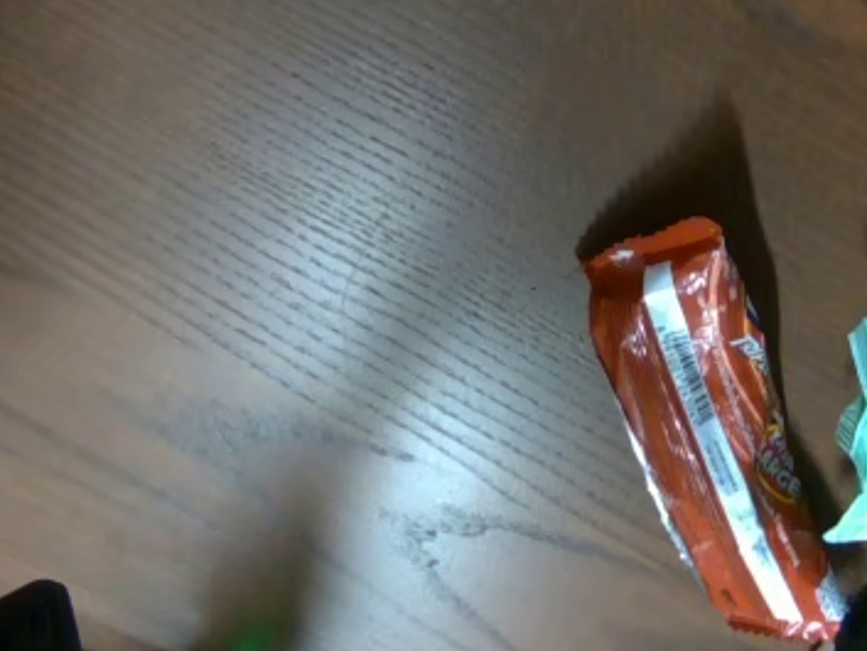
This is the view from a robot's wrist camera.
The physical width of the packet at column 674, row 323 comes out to 46 mm.
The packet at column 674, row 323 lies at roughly 234 mm from the camera.
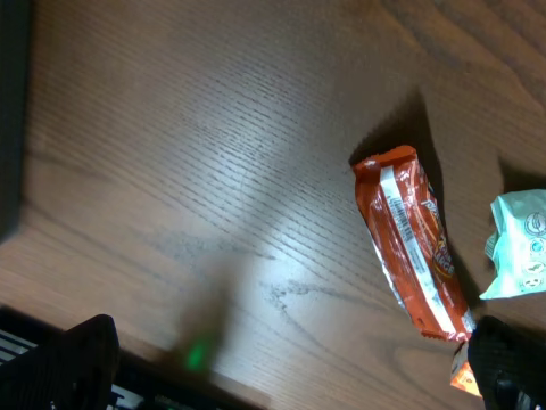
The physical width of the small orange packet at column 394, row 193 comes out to 46 mm.
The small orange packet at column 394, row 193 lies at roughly 232 mm from the camera.
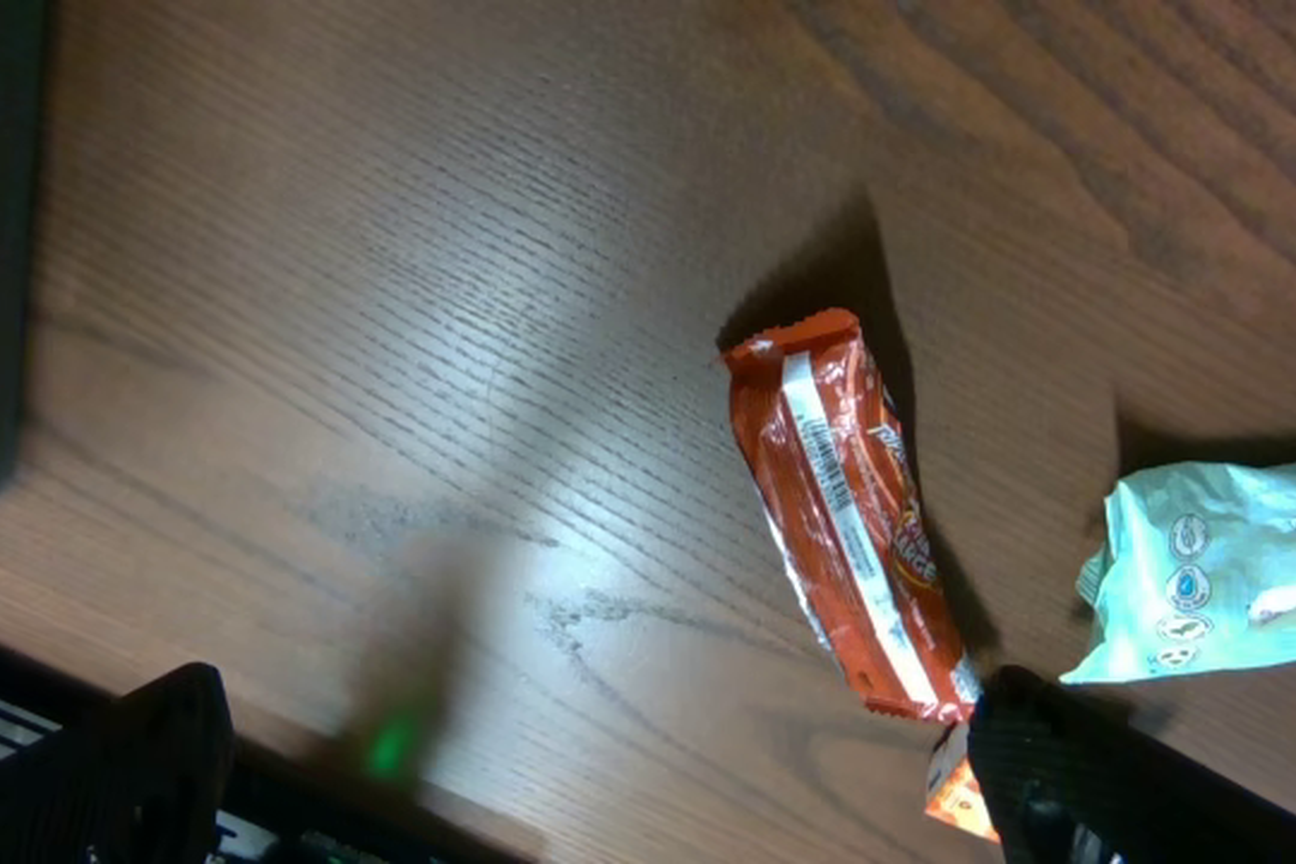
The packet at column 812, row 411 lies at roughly 234 mm from the camera.
